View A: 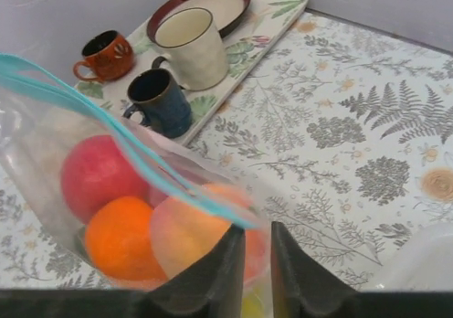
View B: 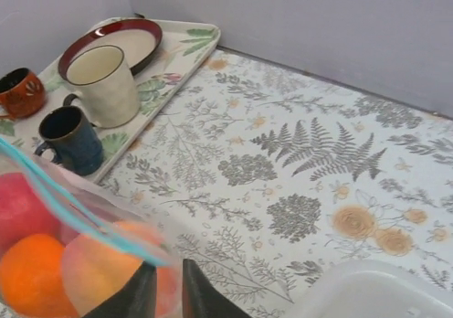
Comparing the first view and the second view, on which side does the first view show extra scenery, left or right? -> left
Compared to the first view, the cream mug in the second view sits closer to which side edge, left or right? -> left
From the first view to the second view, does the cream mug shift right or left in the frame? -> left
